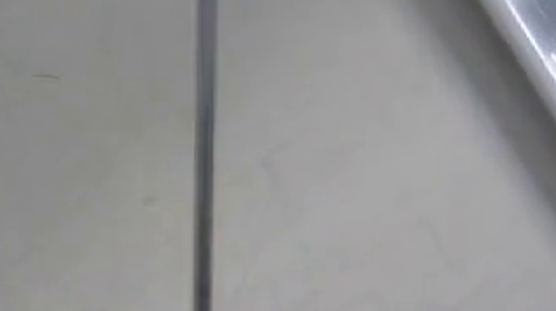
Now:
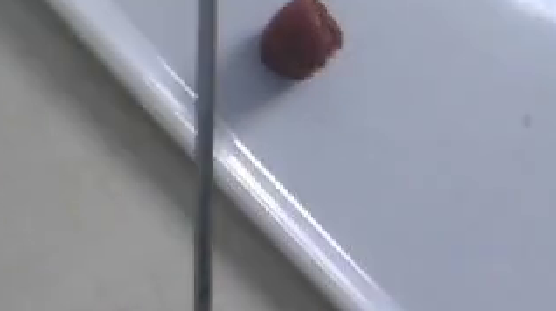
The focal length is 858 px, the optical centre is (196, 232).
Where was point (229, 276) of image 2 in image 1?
[535, 202]
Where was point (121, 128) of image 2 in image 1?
[449, 23]
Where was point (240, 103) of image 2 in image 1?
out of view
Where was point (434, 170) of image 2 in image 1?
out of view
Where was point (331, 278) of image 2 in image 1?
out of view
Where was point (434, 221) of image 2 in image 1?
out of view
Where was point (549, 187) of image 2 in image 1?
out of view
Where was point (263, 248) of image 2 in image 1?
out of view
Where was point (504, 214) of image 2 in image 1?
out of view
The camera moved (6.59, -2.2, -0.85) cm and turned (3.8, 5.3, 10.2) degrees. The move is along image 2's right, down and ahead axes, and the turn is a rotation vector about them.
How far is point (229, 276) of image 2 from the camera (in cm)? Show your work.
In image 1: (535, 202)
Lens distortion: small
With the camera's turn undone = (535, 202) rotated by (-3.8, -5.3, -10.2) degrees = (441, 208)
Shift in x = 441 - 229 = 212 px
Pixels from centre = 441 - 196 = 245 px
Depth = (focal length * move right - pixels from centre * move ahead) / shift = (858 * 6.59 - 245 * (-0.85)) / 212 = (5654.22 - (-208.25)) / 212 = 5862.47 / 212 = 27.7 cm
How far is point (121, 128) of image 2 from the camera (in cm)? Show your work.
In image 1: (449, 23)
Lens distortion: small
With the camera's turn undone = (449, 23) rotated by (-3.8, -5.3, -10.2) degrees = (328, 53)
Shift in x = 328 - 121 = 207 px
Pixels from centre = 328 - 196 = 132 px
Depth = (focal length * move right - pixels from centre * move ahead) / shift = (858 * 6.59 - 132 * (-0.85)) / 207 = (5654.22 - (-112.2)) / 207 = 5766.42 / 207 = 27.9 cm
